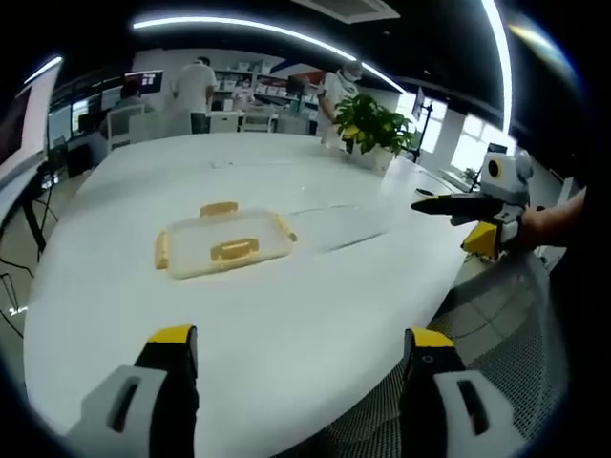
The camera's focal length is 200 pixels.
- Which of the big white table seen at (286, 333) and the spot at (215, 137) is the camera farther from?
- The spot at (215, 137), I'd say.
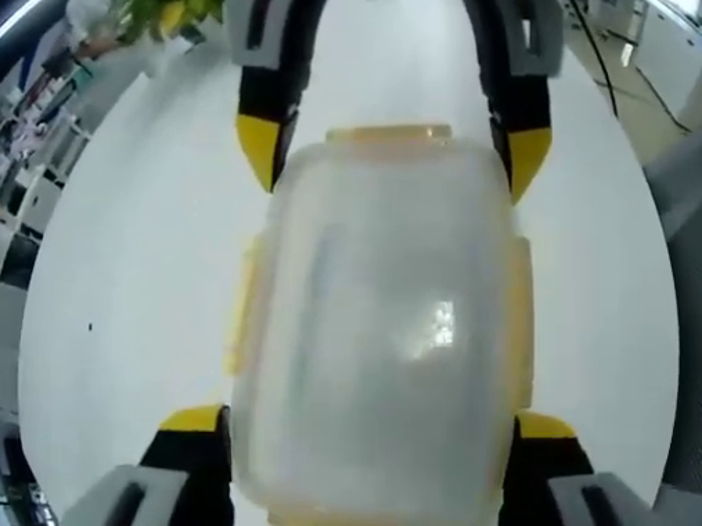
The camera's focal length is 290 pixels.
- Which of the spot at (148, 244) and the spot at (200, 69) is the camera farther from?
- The spot at (200, 69), I'd say.
